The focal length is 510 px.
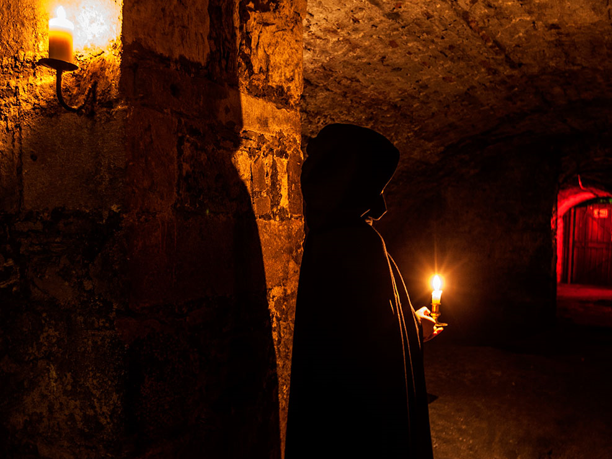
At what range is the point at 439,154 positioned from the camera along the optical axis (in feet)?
18.8

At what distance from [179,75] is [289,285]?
95 centimetres

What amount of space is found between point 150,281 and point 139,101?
529mm

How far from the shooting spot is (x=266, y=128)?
2.04 meters

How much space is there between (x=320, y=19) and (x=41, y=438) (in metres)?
2.61

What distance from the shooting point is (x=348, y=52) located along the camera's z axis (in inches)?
139

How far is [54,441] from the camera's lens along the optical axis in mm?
1543

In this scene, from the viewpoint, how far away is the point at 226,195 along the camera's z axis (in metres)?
1.84

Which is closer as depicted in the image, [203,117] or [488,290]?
[203,117]

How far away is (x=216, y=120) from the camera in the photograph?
180 cm

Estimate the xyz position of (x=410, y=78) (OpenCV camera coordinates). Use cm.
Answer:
(83, -121, 402)

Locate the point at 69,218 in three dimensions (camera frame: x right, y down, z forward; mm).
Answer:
(-702, -34, 1516)

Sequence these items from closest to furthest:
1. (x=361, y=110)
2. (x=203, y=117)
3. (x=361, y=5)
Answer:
(x=203, y=117) < (x=361, y=5) < (x=361, y=110)

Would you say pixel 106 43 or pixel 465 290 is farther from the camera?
pixel 465 290

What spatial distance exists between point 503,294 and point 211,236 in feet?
18.9

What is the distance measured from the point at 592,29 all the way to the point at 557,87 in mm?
1200

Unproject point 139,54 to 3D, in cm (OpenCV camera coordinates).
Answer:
(-49, -51, 149)

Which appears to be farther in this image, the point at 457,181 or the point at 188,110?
the point at 457,181

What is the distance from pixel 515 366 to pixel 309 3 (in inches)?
151

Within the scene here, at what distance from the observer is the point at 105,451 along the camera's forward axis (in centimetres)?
145

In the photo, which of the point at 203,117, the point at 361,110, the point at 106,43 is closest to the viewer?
the point at 106,43

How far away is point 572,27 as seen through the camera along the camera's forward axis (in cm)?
328

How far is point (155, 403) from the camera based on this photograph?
5.03ft
